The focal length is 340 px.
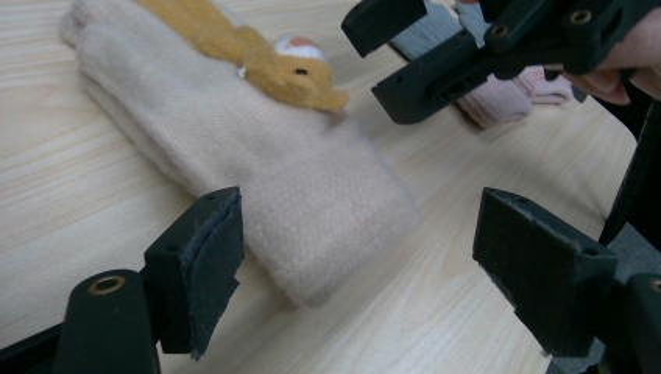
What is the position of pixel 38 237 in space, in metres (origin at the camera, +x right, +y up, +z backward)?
(-0.109, -0.019, -0.125)

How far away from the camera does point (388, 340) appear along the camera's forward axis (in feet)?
0.500

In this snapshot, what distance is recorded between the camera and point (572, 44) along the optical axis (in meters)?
0.109

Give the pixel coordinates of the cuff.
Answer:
(312, 234)

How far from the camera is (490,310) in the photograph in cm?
18.1

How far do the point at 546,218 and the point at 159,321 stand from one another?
8.7cm

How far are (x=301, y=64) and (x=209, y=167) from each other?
2.26 inches

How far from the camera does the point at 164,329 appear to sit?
2.59 inches

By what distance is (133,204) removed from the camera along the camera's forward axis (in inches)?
5.64

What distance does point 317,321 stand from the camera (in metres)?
0.145

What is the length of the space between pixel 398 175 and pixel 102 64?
0.526 feet

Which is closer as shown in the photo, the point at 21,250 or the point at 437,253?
the point at 21,250

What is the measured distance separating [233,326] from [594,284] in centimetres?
11.8

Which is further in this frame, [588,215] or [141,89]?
[588,215]

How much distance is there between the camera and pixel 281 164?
0.446 feet

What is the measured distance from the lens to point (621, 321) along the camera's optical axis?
2.48 inches

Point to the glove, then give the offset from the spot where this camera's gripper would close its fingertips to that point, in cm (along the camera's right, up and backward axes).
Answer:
(258, 147), offset (-3.8, 2.3, -2.1)

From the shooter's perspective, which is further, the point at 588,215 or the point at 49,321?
the point at 588,215

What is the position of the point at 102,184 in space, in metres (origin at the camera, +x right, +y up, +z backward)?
(-0.097, 0.001, -0.143)
